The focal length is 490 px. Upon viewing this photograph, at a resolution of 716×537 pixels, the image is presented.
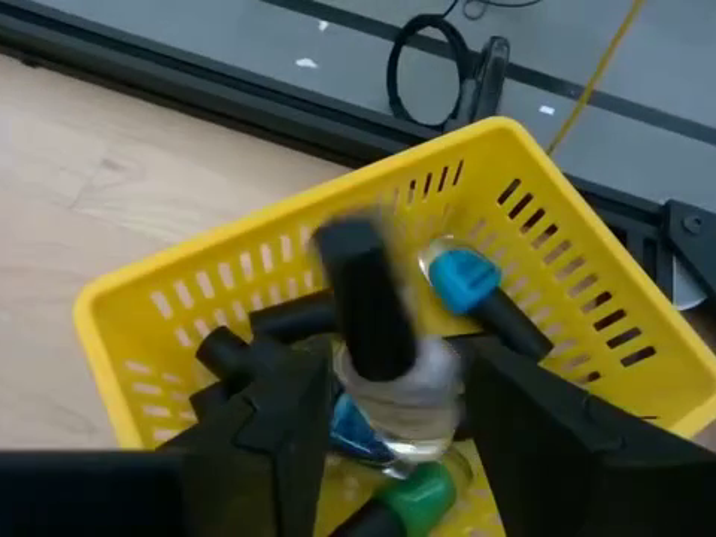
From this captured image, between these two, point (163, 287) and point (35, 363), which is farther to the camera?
point (35, 363)

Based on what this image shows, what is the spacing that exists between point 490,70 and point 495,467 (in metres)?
0.172

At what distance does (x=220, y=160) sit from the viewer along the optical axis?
217 mm

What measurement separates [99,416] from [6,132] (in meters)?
0.139

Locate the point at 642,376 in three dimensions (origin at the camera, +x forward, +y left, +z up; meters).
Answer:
(0.153, -0.090, -0.034)

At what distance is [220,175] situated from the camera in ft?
0.702

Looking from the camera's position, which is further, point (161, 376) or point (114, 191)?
point (114, 191)

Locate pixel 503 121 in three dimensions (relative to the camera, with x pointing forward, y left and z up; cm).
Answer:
(16.8, -5.0, 5.1)

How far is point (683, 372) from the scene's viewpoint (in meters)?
0.143

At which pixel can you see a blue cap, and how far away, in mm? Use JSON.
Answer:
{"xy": [464, 279], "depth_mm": 188}

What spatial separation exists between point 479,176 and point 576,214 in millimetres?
39

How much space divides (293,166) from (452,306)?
96 mm

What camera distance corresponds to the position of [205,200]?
20.8 cm

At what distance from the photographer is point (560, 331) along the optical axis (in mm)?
179

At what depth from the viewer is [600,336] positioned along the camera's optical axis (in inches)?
6.50

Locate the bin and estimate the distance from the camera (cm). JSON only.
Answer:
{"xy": [585, 336], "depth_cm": 17.0}

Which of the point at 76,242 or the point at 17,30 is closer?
the point at 76,242

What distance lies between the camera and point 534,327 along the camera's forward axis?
0.595 feet

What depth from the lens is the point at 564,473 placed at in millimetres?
64

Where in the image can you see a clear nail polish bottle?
(391, 358)
